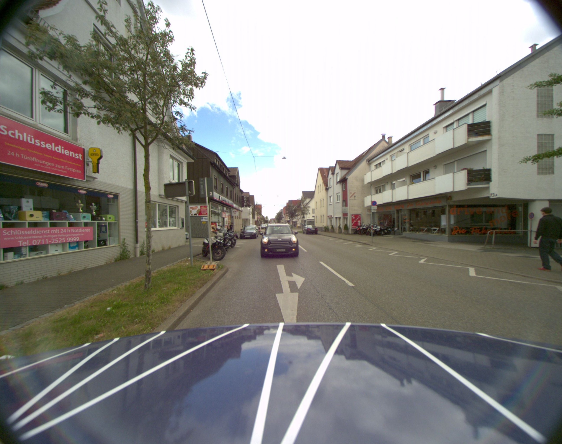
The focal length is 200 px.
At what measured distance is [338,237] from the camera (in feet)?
70.7

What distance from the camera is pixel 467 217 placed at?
14.4 meters

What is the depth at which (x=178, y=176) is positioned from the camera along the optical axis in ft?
42.1

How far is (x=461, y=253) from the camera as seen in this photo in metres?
9.69

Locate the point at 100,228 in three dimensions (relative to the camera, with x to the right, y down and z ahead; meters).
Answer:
(-6.67, 0.15, 7.23)

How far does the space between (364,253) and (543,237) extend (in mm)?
6250

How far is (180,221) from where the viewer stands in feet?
42.9

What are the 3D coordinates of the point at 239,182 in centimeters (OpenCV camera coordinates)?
(-811, -799, 3742)

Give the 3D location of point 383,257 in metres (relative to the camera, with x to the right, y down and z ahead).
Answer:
(4.86, 1.61, 9.45)

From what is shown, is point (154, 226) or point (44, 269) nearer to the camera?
point (44, 269)

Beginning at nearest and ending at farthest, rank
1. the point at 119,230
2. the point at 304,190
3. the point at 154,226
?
1. the point at 119,230
2. the point at 154,226
3. the point at 304,190

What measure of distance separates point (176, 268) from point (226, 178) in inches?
821

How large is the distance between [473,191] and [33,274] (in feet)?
65.3

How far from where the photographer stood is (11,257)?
493 cm

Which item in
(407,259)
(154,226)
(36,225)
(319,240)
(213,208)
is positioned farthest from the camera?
(213,208)

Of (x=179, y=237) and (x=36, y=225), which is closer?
(x=36, y=225)

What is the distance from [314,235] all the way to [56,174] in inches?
975

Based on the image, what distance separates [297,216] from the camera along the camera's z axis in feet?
229

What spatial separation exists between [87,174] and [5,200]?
4288 mm

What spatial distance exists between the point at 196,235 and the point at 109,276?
14015 millimetres

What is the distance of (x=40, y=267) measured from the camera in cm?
517

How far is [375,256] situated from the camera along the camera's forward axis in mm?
9772

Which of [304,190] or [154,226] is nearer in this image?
[154,226]
